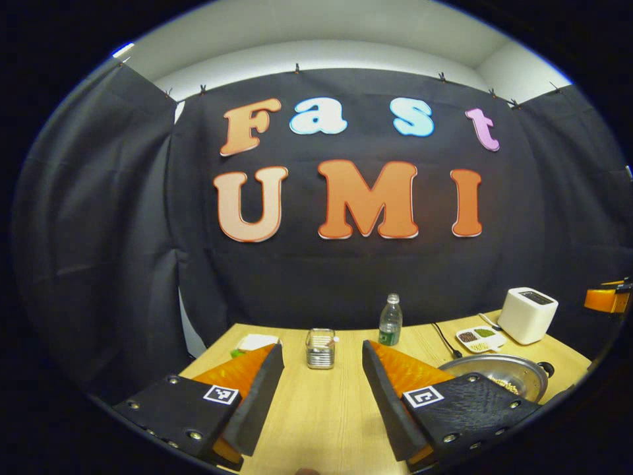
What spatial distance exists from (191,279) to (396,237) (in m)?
0.87

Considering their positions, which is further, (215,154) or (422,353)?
(215,154)

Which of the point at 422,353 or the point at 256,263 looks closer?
the point at 422,353

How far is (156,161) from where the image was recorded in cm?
70.5

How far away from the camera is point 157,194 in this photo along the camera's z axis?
0.72m

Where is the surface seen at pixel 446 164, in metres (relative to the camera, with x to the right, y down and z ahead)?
(0.489, -0.317, 0.644)

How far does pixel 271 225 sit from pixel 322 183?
0.848 feet

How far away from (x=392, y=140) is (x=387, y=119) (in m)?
0.12

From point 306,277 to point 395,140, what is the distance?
68.1 centimetres

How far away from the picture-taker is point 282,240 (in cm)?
78.4

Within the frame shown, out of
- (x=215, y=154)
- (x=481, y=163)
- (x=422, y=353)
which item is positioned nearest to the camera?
(x=422, y=353)

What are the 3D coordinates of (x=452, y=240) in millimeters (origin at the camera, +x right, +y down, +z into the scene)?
(494, 10, 652)

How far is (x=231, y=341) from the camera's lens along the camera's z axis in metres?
0.59

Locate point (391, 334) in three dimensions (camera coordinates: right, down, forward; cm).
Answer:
(20.1, 29.8, 48.8)

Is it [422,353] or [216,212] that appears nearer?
[422,353]

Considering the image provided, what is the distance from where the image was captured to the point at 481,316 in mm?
550

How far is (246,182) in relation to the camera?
0.78 metres

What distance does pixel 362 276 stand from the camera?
73.3 centimetres

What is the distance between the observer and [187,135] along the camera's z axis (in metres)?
0.77

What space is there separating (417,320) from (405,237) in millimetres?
373

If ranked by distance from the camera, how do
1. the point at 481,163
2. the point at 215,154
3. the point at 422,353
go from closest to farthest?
the point at 422,353 → the point at 481,163 → the point at 215,154

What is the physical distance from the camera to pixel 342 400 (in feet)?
1.08

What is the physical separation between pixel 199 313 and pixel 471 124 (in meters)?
1.58
